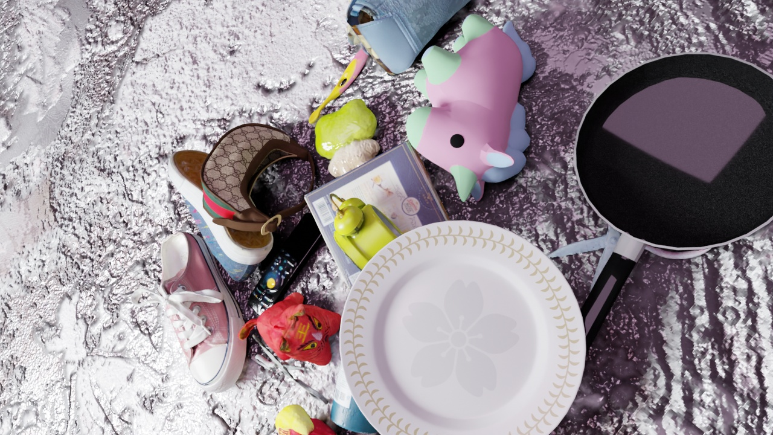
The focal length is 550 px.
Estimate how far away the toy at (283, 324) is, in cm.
68.3
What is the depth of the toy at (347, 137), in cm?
73.8
